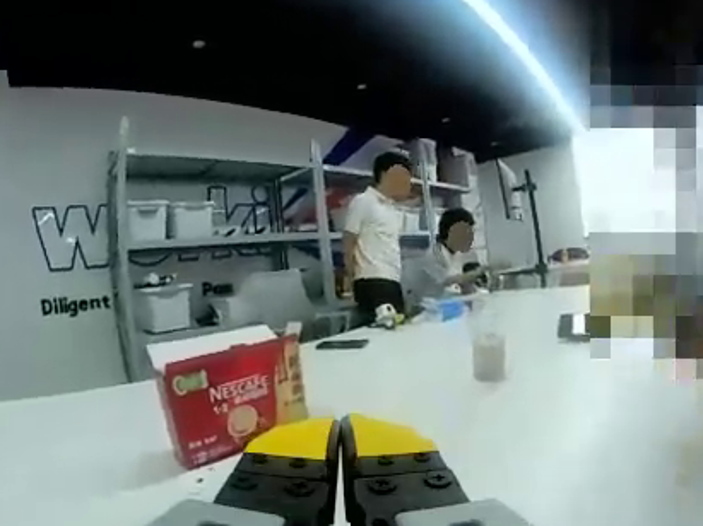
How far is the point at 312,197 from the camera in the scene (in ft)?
11.27

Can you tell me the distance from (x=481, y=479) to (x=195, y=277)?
8.693ft

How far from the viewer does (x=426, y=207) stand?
379.7 cm

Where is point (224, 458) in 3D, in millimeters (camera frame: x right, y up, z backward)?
(-191, -298, -464)

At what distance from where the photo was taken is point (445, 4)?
2.05m

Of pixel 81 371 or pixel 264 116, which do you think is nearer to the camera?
pixel 81 371

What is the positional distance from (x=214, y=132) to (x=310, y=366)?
2576 mm

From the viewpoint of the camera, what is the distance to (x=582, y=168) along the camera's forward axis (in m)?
4.65

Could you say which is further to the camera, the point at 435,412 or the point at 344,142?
the point at 344,142

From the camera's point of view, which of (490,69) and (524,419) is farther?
(490,69)

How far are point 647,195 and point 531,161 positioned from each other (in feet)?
6.83

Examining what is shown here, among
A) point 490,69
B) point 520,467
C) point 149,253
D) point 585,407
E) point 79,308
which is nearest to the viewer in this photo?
point 520,467

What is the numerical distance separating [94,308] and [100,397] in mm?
1764

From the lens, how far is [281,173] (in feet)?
9.50

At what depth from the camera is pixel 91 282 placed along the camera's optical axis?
2.04 metres

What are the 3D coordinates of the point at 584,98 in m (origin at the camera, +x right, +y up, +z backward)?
(3.047, 2.126, -3.611)

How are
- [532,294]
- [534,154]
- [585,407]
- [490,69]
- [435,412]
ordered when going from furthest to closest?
[534,154] > [490,69] > [532,294] > [435,412] > [585,407]

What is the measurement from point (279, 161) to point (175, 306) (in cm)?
129.8

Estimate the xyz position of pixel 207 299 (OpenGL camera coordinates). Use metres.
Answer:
(-1.133, -0.295, -2.680)

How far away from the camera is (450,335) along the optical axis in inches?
44.59

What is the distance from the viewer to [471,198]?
16.700ft

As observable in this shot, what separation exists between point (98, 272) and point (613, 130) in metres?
6.41

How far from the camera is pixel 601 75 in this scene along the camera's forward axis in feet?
9.85
